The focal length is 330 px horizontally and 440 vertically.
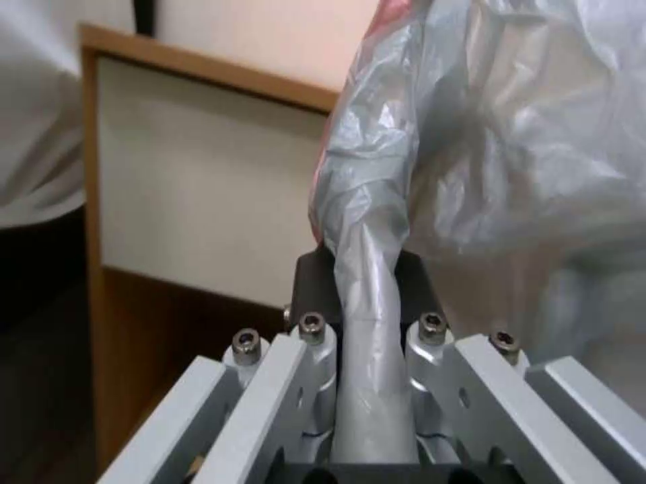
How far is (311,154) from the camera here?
0.28 m

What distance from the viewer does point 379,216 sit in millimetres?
115

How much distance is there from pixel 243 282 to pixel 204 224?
0.06 metres

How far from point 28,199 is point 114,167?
0.10 metres

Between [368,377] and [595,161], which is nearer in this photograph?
[368,377]

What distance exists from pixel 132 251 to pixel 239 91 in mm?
157

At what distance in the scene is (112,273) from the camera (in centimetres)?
34.0

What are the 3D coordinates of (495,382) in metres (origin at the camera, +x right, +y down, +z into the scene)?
(0.039, 0.024, 0.075)

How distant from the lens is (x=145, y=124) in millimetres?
280

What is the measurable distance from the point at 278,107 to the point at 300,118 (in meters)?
0.02

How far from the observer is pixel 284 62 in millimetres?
580

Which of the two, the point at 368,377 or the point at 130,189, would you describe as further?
the point at 130,189

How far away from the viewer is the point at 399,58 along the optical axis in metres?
0.12

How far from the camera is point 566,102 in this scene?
127 millimetres

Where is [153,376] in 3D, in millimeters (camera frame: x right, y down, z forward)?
(-250, 147, 477)

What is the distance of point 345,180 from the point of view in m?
0.12

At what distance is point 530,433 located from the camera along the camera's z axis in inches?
2.49

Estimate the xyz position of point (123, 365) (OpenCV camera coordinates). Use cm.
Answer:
(-24.2, 11.2, 39.4)

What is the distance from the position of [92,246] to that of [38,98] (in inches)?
4.49

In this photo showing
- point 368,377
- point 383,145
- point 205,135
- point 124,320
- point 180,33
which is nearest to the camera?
point 368,377

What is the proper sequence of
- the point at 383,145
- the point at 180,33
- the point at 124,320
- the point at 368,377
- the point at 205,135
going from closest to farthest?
the point at 368,377
the point at 383,145
the point at 205,135
the point at 124,320
the point at 180,33

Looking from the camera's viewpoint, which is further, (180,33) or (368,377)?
(180,33)
